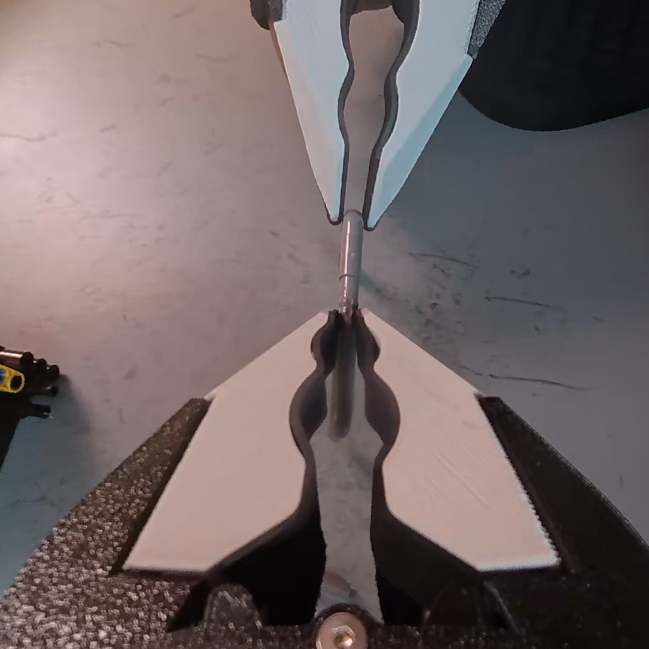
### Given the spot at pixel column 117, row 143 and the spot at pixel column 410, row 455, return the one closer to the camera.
The spot at pixel column 410, row 455.

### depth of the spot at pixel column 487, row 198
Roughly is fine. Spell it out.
Twenty-two centimetres.

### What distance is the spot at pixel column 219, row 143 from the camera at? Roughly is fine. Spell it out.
Twenty-three centimetres.

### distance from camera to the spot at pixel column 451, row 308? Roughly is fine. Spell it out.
Twenty centimetres.

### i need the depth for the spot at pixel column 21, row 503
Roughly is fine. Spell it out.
Seventeen centimetres.

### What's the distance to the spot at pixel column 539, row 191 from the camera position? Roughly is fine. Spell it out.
Twenty-two centimetres.

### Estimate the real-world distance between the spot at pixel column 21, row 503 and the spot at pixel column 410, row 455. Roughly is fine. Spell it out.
Sixteen centimetres.

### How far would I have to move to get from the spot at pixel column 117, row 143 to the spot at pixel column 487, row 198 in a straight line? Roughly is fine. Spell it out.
Eighteen centimetres.

